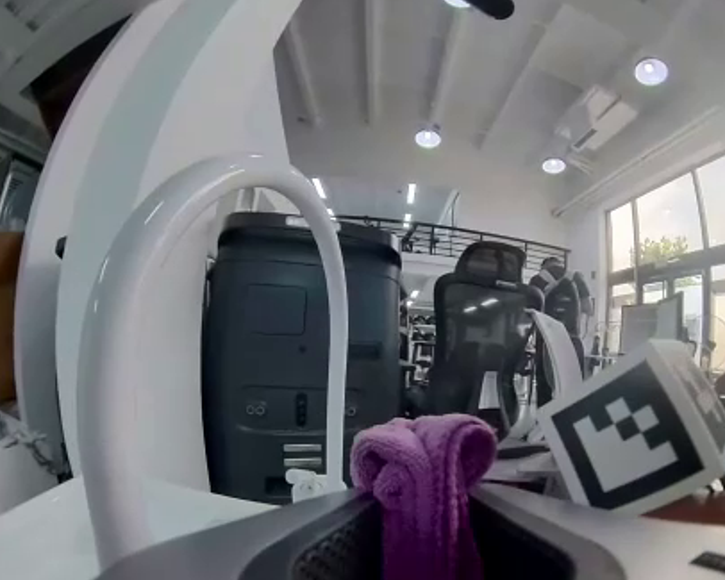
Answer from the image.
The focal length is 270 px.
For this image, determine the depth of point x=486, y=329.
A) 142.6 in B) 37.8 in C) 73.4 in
B
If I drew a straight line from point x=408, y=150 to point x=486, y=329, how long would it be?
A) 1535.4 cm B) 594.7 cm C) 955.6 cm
B
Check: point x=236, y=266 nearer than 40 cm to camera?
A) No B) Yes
A
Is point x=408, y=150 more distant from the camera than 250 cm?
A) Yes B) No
A
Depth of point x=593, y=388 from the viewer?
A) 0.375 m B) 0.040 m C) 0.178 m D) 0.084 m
D
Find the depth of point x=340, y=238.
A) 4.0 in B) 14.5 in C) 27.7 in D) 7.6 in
C
